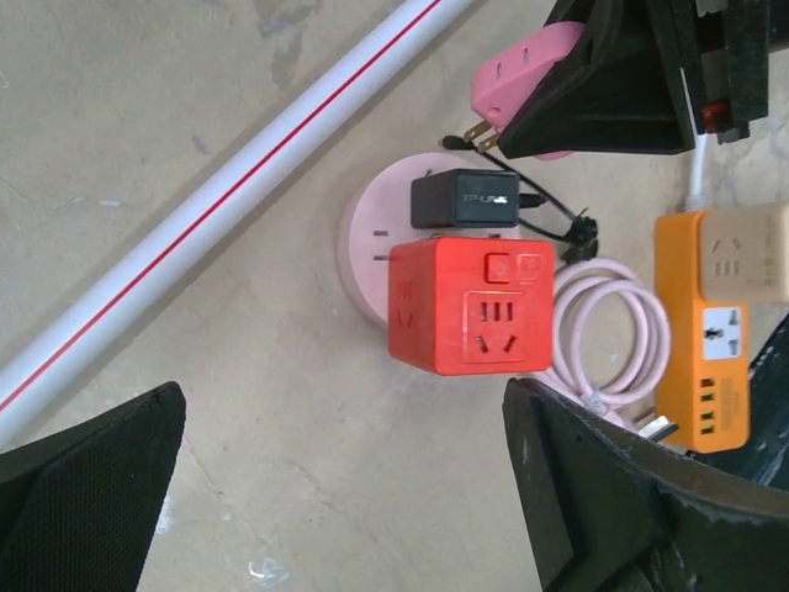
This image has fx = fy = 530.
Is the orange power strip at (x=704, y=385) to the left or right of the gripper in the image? right
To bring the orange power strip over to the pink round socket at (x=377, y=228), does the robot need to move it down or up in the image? up
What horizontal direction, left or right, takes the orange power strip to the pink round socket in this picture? left
